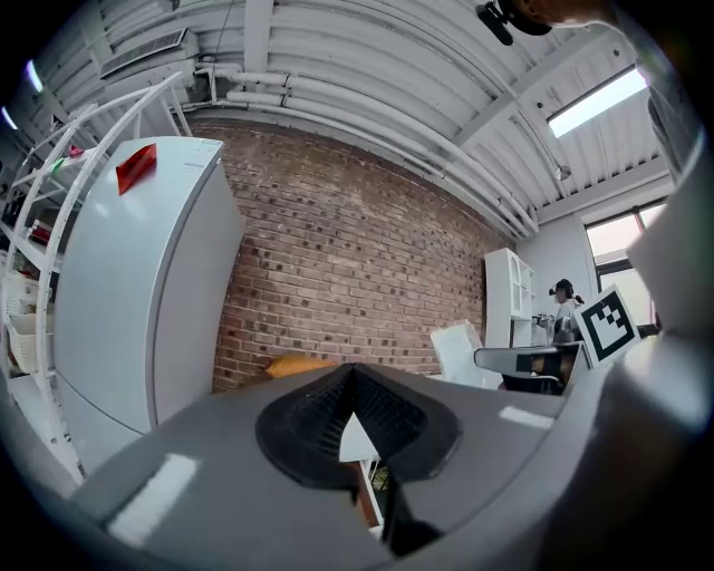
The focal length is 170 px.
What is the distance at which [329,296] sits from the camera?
3.305 ft

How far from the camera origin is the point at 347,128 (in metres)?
1.074

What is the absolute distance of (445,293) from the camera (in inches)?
53.74

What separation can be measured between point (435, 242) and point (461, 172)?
33.48 inches

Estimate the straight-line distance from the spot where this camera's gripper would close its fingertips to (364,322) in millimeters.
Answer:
972

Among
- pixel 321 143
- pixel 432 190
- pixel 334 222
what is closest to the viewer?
pixel 334 222

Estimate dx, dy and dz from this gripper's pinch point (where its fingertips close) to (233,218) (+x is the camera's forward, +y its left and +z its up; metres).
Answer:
(0.525, 0.552, 0.347)

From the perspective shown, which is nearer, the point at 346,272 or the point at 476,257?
the point at 346,272

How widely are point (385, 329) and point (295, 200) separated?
1.061 meters

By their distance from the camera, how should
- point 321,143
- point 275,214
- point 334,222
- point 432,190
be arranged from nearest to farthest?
point 275,214
point 334,222
point 321,143
point 432,190

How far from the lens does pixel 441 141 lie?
1073 millimetres

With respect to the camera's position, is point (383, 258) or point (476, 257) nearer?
point (383, 258)

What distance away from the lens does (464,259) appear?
1553 mm

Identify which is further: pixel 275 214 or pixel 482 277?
pixel 482 277

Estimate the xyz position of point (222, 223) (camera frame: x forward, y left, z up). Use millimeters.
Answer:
(546, 523, 236)

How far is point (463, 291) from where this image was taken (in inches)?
57.63

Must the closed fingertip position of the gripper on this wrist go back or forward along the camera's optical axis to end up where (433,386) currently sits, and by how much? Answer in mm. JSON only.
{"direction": "back", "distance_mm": 37}

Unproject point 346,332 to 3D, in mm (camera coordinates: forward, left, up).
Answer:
(1008, 52, -305)

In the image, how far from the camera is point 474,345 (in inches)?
7.57

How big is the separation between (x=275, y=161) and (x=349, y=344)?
1.394 meters

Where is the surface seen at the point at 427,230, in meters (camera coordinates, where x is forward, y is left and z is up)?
(1.412, -0.657, 0.479)

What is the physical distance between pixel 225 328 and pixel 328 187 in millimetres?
1130

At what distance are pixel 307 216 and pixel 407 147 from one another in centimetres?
110.1

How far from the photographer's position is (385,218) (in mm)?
1258

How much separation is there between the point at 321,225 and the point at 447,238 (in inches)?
47.81

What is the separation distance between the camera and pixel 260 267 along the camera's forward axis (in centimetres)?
89.0

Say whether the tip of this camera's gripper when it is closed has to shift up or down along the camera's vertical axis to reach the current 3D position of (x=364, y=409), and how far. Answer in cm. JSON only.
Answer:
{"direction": "down", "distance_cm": 2.7}
